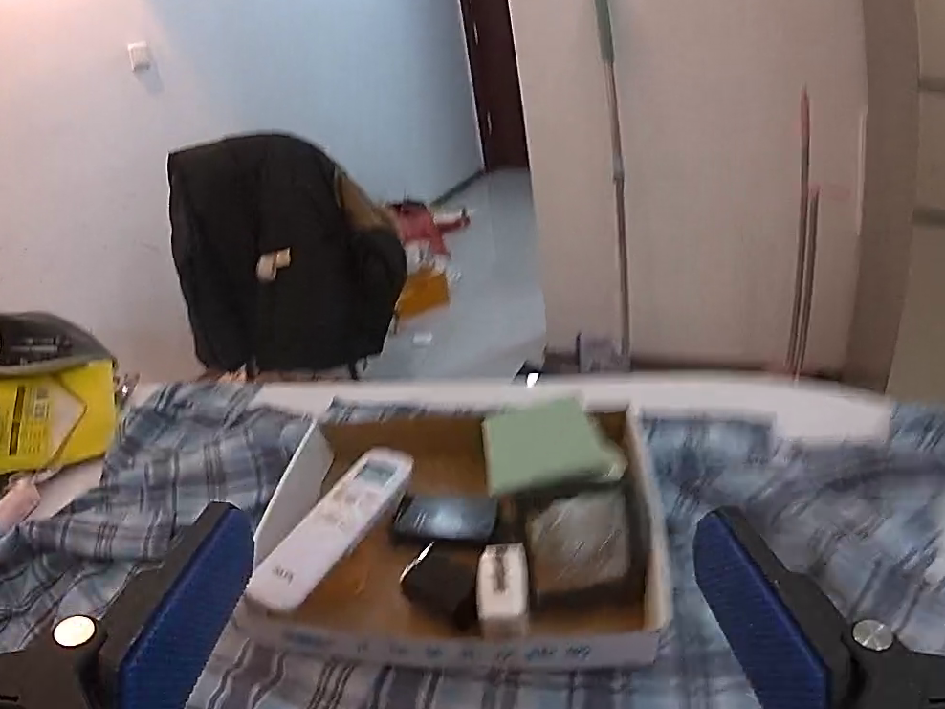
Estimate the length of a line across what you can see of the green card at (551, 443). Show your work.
Physical size ≈ 7.6 cm
Edges: (484, 454), (605, 436)
Size in pixels = sqrt((605 - 484)^2 + (454 - 436)^2) = 122 px
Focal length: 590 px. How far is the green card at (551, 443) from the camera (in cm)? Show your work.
Depth = focal length * physical size / size in pixels = 590 * 7.6 / 122 = 36.8 cm
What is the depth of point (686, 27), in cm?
125.3
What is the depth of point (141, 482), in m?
0.442
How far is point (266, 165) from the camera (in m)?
1.396
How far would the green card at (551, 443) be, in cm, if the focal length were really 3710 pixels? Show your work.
Depth = focal length * physical size / size in pixels = 3710 * 7.6 / 122 = 231.1 cm
